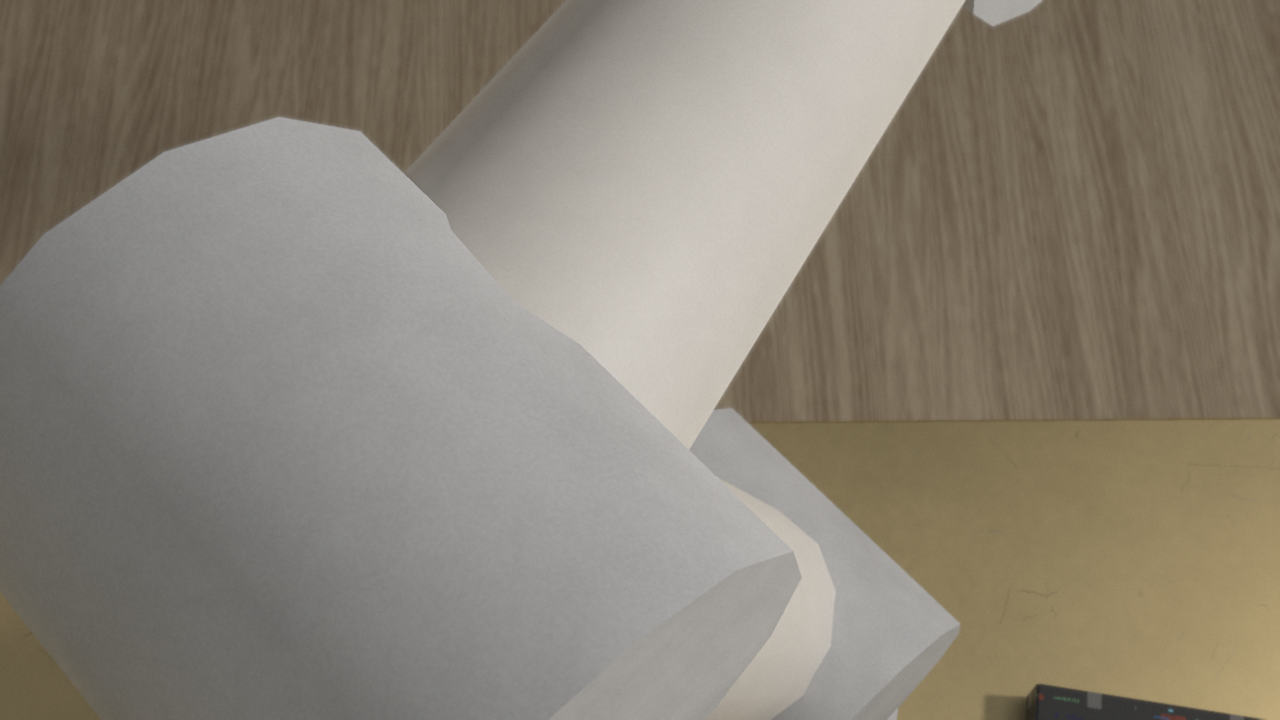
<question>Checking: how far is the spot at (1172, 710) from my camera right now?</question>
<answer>25.4 inches</answer>
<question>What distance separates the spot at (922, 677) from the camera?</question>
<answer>22.9 inches</answer>
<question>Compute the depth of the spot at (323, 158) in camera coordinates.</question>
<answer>10.6 inches</answer>
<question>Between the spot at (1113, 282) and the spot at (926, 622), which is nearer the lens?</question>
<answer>the spot at (926, 622)</answer>
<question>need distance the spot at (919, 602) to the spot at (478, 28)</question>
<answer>49.1 inches</answer>
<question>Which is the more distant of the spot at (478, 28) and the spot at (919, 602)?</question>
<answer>the spot at (478, 28)</answer>
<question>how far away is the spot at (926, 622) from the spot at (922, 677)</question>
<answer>2.5 inches</answer>
